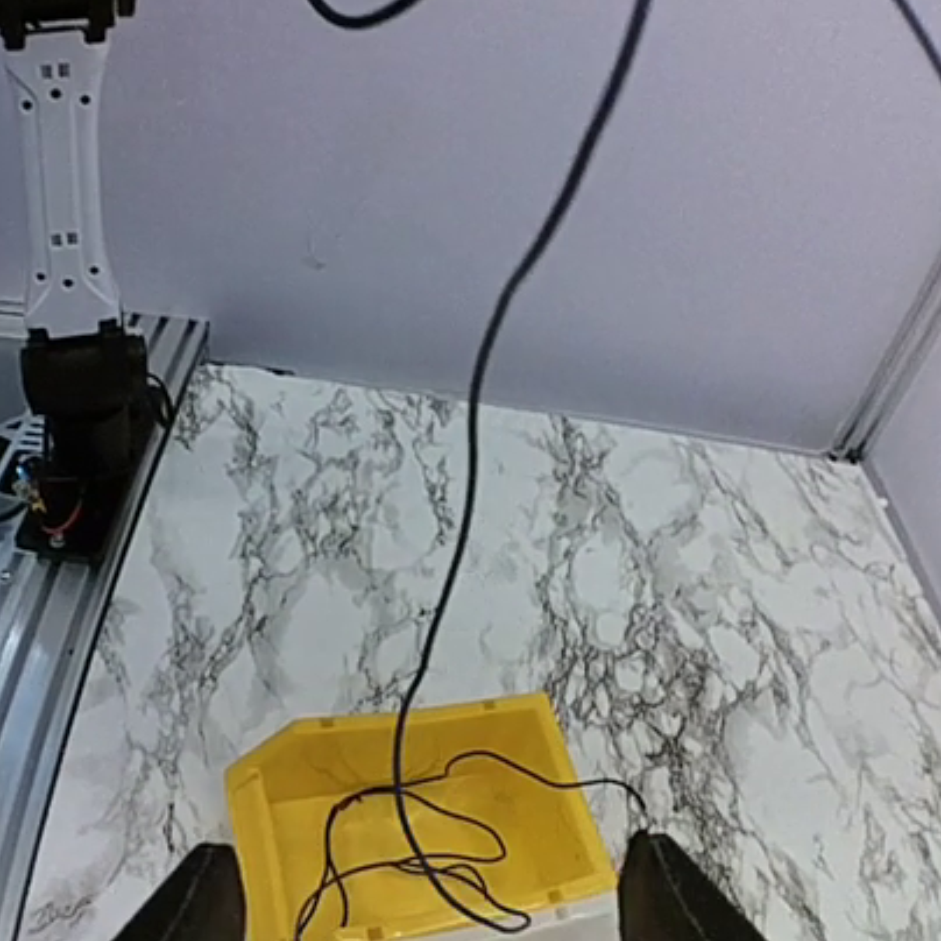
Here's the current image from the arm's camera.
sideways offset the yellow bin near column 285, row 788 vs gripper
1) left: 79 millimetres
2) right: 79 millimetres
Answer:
1
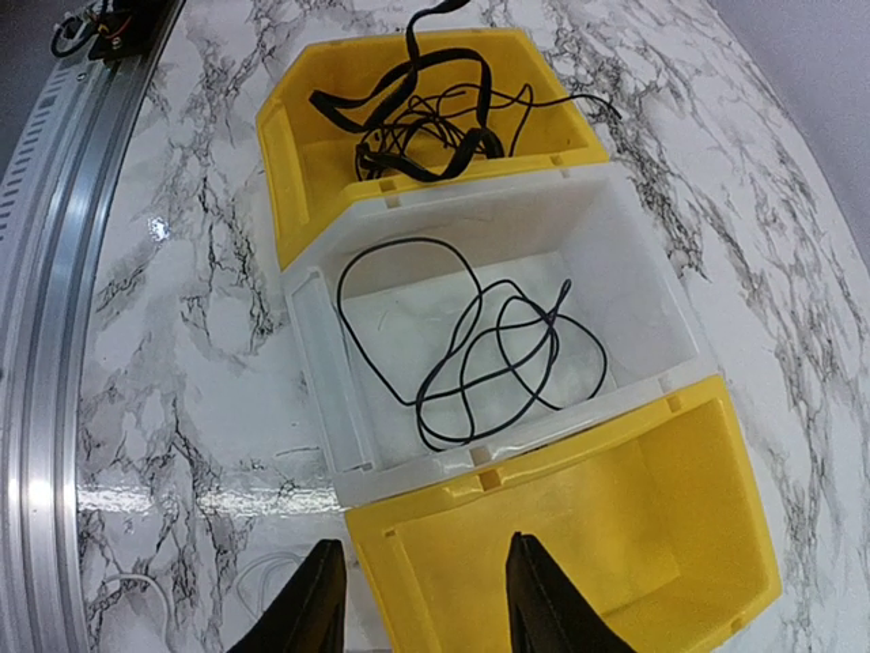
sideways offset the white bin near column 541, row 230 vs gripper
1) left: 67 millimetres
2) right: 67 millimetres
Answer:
2
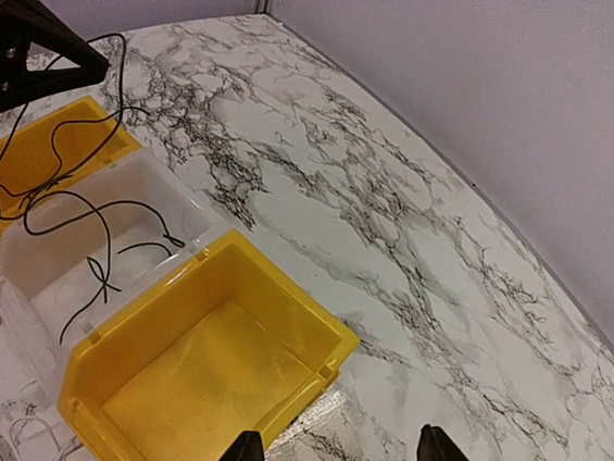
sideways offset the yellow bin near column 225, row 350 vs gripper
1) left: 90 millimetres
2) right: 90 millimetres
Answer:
1
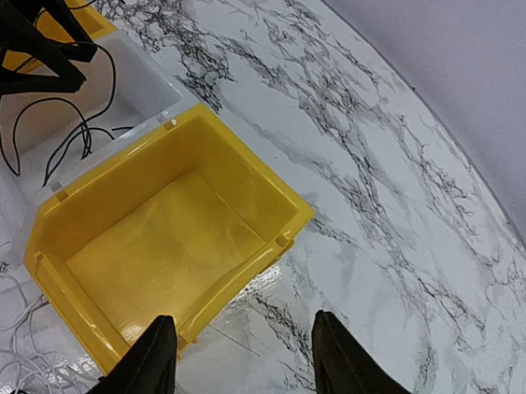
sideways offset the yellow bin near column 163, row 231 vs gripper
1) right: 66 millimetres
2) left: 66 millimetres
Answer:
2
